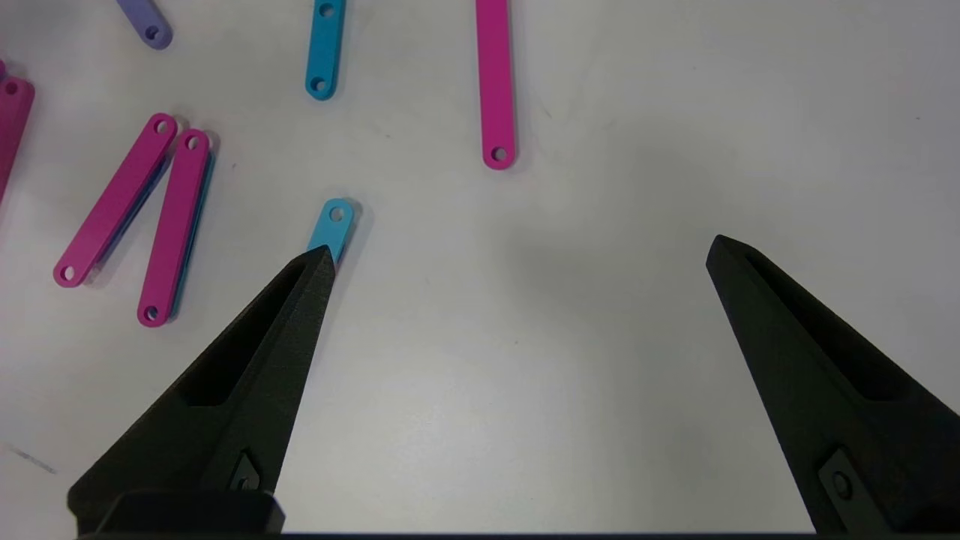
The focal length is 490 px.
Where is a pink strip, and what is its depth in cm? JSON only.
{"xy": [101, 226], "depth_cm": 31.5}
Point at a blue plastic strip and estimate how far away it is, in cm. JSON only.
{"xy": [321, 43], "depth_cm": 31.7}
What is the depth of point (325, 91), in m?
0.315
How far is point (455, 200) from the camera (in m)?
0.310
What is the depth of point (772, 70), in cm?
30.4
